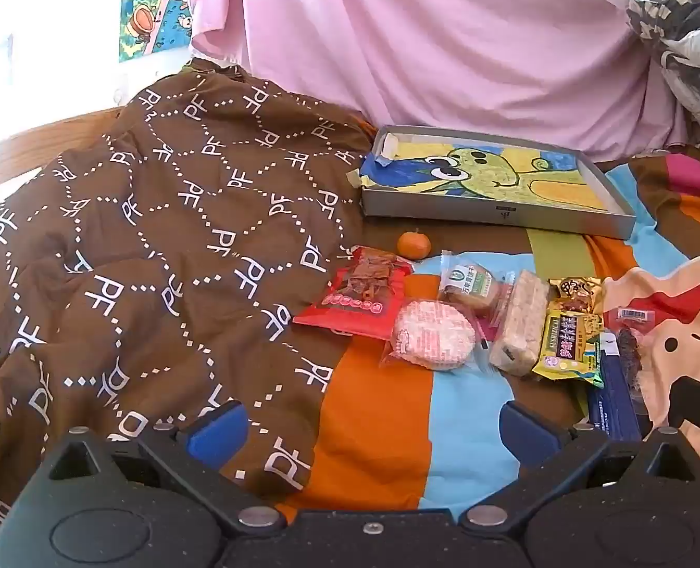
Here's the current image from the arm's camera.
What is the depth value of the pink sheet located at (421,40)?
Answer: 22.3 in.
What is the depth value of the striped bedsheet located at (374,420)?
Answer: 9.3 in.
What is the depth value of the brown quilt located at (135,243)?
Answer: 12.7 in.
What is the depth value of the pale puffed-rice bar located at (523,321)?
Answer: 11.9 in.
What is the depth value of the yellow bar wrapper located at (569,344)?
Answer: 10.9 in.
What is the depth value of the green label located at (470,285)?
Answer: 13.8 in.
